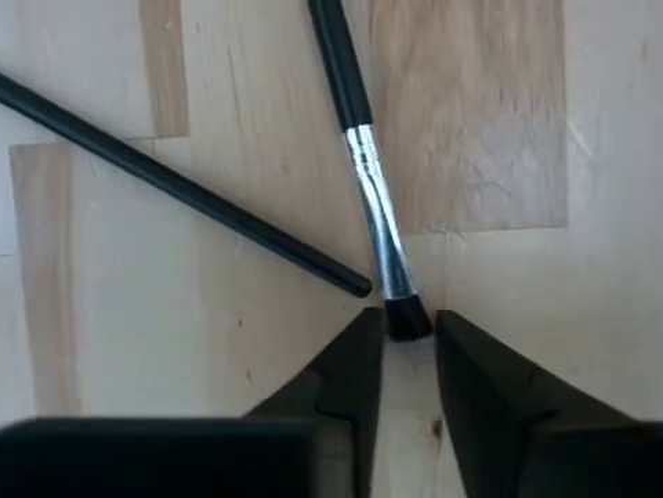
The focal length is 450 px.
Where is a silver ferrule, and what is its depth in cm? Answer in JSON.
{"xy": [397, 281], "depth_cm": 9.9}
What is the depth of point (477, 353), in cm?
8.0
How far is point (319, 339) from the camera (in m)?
0.101
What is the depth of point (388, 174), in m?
0.098
